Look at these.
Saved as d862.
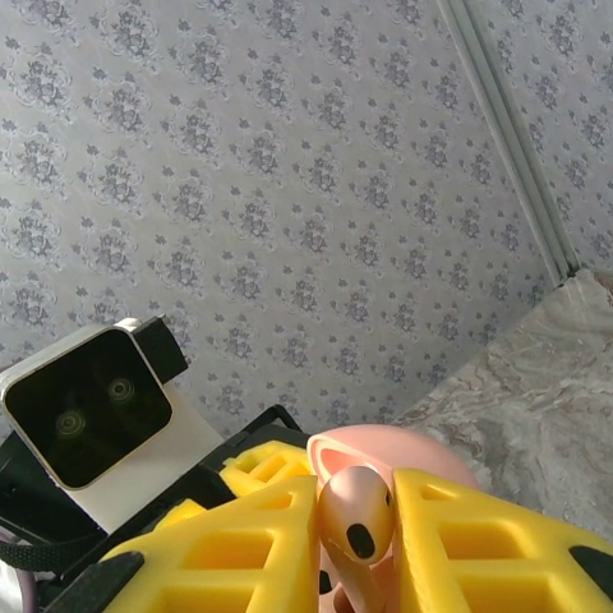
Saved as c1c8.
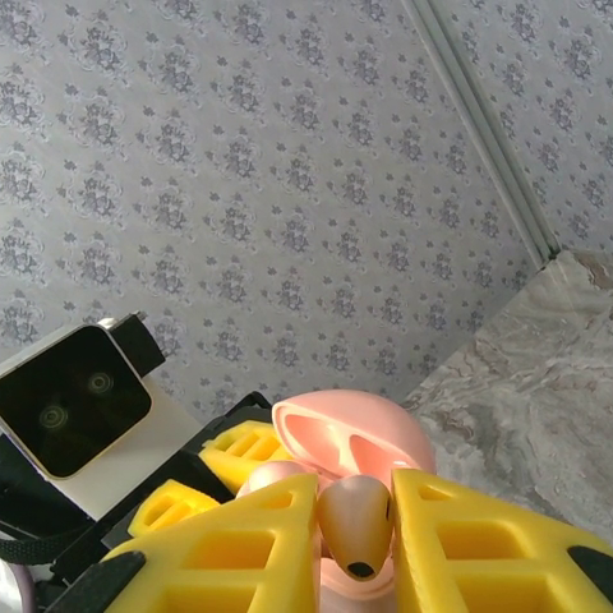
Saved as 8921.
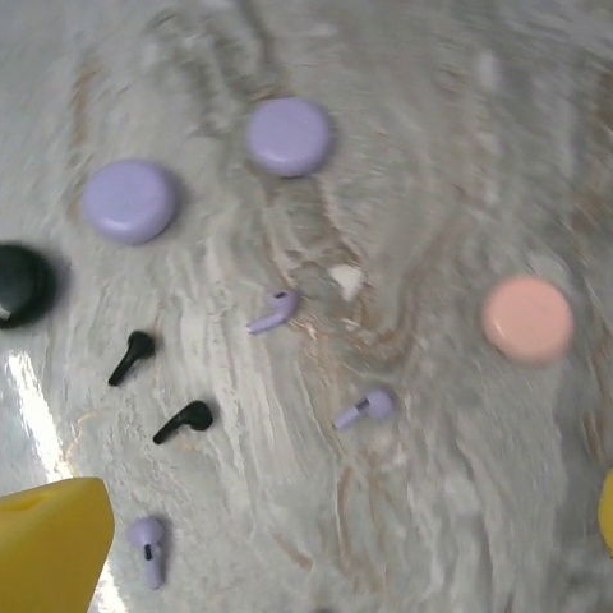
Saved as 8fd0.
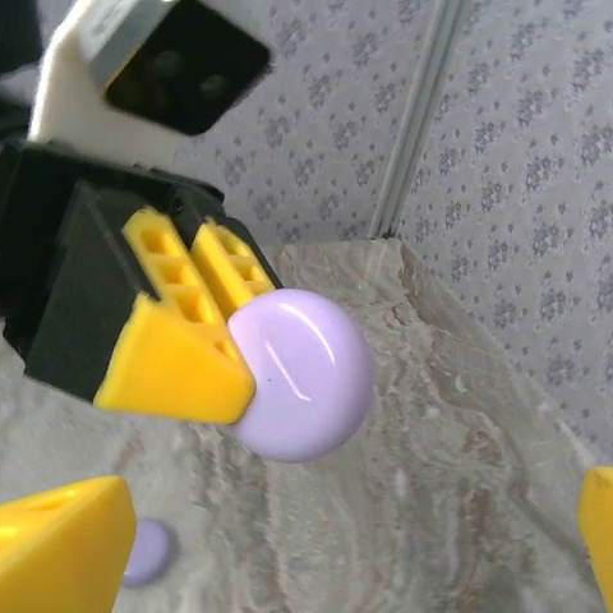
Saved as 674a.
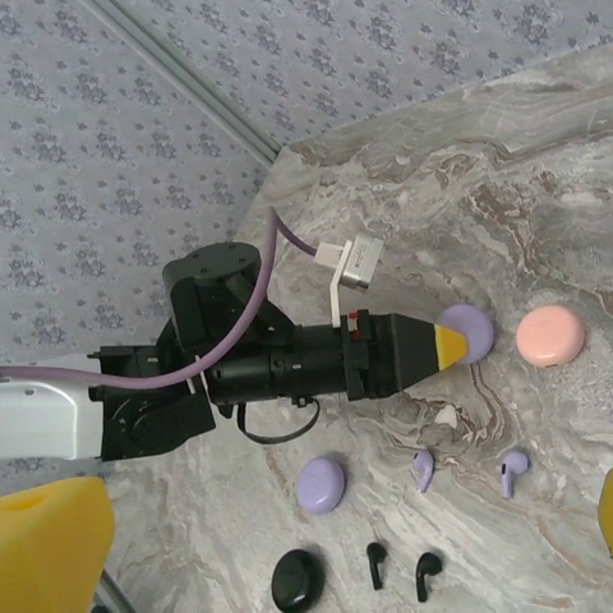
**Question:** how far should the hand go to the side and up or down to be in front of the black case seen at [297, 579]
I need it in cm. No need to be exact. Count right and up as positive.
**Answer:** -4, -30

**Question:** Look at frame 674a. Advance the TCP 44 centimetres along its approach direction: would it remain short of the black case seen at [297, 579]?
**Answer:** No

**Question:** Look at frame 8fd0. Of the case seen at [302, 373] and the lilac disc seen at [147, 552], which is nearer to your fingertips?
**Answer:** case

